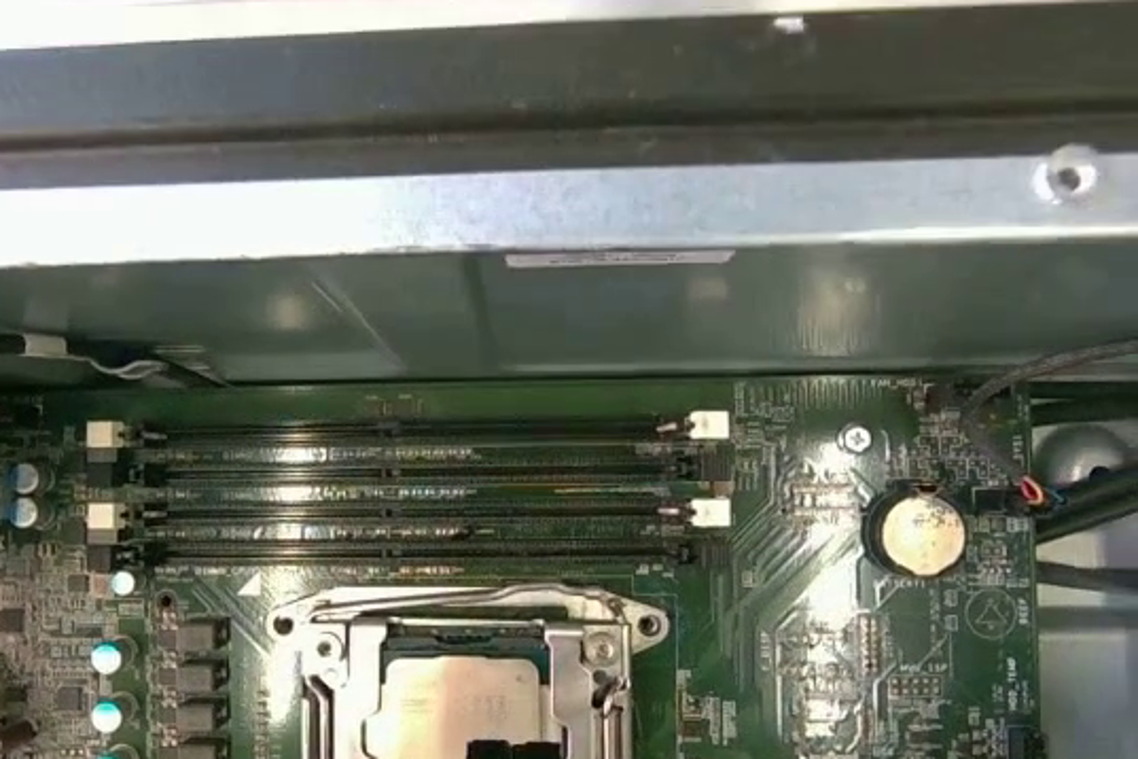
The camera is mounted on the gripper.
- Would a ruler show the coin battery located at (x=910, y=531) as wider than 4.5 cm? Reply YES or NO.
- NO.
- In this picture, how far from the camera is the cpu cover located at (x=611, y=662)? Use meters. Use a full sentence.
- Looking through the camera, the cpu cover located at (x=611, y=662) is about 0.208 m away.
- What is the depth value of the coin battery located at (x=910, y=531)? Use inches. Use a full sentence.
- Looking through the camera, the coin battery located at (x=910, y=531) is about 8.1 in away.
